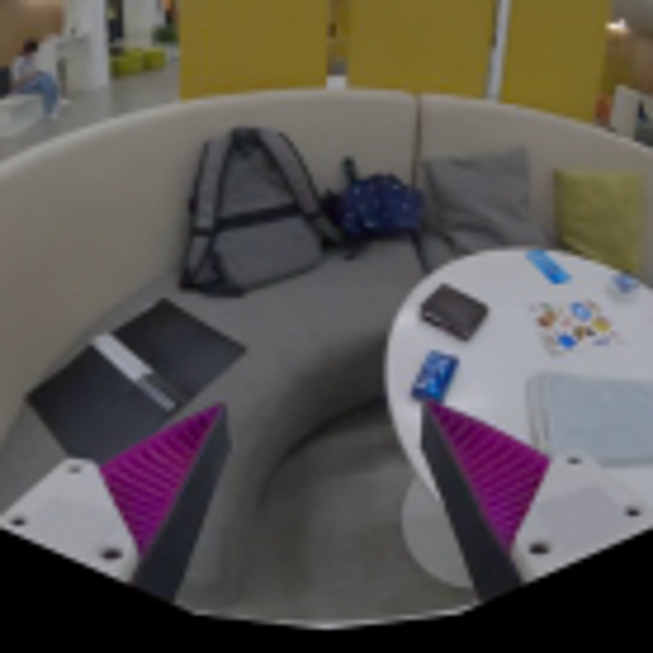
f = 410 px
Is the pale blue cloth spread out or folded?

Folded

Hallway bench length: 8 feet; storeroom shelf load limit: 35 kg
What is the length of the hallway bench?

The hallway bench is 8 feet long.

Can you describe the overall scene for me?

This is a lounge-like seating area with a curved sofa around a round table, with bags and cushions resting on the seat. Several small items and a folded cloth lie on the tabletop. Tall yellow panels stand behind the sofa, and two gripper fingers reach in from the bottom of the view.

Range to the folded towel at 612,418, in millimetres? Just the number.

565

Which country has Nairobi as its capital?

Kenya

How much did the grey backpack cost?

I can't tell the backpack's price from a photo.

